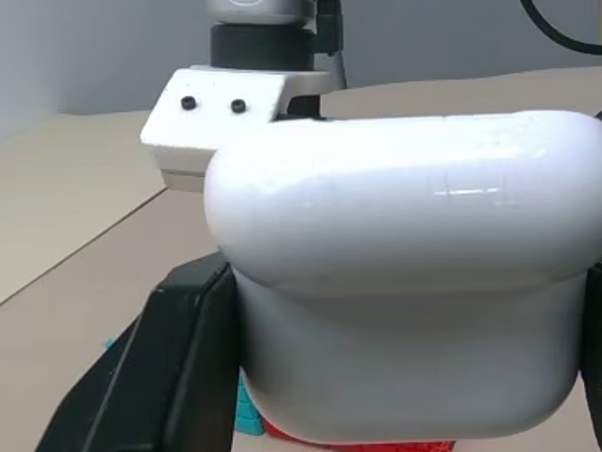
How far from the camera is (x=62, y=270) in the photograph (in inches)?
16.99

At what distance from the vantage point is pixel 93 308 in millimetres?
374

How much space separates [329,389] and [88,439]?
37 millimetres

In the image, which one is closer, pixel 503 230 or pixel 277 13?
pixel 503 230

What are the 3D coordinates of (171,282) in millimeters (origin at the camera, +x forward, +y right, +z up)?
(85, -17, -7)

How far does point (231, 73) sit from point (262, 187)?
0.587ft

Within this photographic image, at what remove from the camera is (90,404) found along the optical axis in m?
0.066

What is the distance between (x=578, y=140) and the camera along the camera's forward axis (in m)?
0.073

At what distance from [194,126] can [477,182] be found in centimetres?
17.2

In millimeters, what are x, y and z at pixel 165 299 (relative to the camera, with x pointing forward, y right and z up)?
(81, -17, -9)

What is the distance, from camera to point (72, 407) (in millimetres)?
67

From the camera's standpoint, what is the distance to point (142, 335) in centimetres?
7.5

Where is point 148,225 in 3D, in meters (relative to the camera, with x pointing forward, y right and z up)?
(0.477, -0.111, 0.000)

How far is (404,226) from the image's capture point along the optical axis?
0.242 feet

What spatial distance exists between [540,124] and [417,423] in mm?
45

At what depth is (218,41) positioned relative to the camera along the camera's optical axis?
278 millimetres

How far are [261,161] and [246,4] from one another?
0.208 metres

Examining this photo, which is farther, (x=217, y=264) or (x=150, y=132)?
(x=150, y=132)

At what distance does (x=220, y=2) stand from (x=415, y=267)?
22.1 centimetres

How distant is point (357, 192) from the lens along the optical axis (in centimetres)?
7.4
